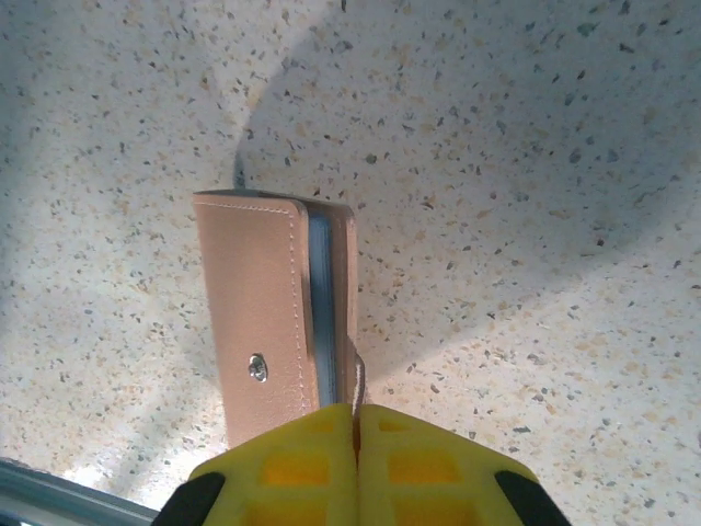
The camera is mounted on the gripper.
Need depth of pixel (639,288) from the camera.
A: 0.41m
B: 0.07m
C: 0.13m
D: 0.23m
C

Less than 0.035m from the camera: is that where pixel (413,488) is?
A: No
B: Yes
A

What is the distance between the camera and pixel (196,364)?
A: 0.12m
B: 0.07m
C: 0.19m
C

Pixel (489,420) closer than pixel (286,349)?
A: No
B: Yes
A

Give me the depth of pixel (93,250).
A: 0.19m
B: 0.09m
C: 0.13m
A

Is it more than 0.08m from the camera to pixel (343,47)?
A: No
B: Yes
B

